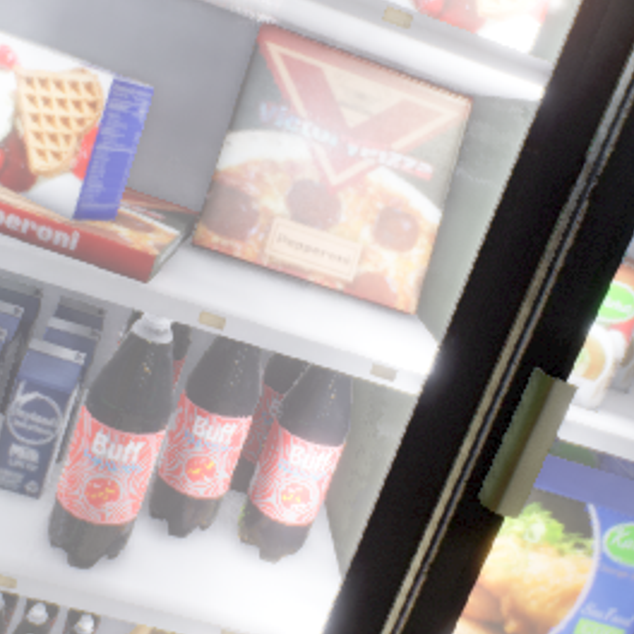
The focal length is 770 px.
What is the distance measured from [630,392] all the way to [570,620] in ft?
1.30

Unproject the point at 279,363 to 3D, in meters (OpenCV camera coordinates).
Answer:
(-0.07, 0.08, 1.40)

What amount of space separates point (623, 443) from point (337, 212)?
1.81 ft

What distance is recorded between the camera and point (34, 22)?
1.42 metres

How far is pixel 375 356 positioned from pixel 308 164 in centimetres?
39

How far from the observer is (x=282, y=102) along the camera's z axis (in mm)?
1253

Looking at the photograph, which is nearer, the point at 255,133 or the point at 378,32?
the point at 378,32

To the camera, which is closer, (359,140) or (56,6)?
(359,140)

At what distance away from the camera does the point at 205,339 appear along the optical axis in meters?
1.66

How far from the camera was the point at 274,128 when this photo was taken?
1.25 m

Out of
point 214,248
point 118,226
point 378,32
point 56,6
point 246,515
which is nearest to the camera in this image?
point 378,32

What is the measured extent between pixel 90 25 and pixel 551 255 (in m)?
0.99

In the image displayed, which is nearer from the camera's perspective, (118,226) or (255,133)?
(118,226)

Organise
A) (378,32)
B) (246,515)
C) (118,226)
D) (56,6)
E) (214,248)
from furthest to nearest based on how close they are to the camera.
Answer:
(56,6), (246,515), (214,248), (118,226), (378,32)

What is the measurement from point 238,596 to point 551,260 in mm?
687

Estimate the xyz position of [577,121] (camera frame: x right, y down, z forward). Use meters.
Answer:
(0.31, -0.24, 0.92)

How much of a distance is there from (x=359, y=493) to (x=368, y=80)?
721 millimetres

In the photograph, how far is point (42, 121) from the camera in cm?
99

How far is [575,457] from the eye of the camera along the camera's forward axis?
1.59 meters

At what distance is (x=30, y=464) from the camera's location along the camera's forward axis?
4.02ft

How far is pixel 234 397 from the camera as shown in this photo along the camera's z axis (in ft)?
3.99

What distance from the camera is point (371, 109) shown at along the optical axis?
1291 millimetres

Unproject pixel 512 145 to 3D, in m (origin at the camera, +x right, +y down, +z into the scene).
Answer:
(0.30, -0.27, 1.17)
